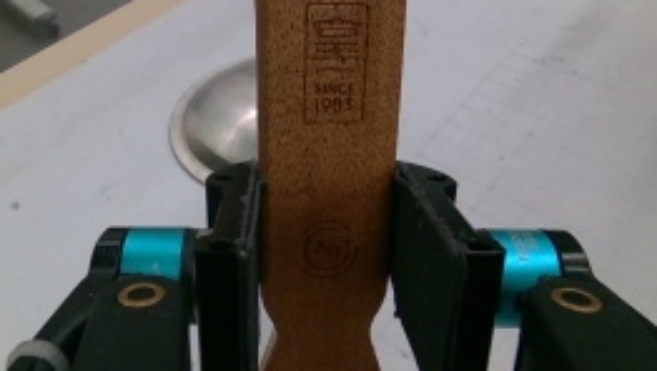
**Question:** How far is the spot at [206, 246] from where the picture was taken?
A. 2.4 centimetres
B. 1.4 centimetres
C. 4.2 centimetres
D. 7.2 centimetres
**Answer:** D. 7.2 centimetres

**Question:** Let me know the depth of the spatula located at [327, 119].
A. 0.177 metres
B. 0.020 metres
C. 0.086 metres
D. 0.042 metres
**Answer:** C. 0.086 metres

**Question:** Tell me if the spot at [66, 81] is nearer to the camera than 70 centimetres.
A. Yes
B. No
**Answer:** A. Yes

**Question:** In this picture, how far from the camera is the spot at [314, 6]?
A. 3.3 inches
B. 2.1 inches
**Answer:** A. 3.3 inches

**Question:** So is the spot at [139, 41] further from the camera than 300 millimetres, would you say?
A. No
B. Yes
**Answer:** B. Yes

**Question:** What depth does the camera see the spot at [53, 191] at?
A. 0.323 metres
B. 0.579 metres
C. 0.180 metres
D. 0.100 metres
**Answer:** A. 0.323 metres

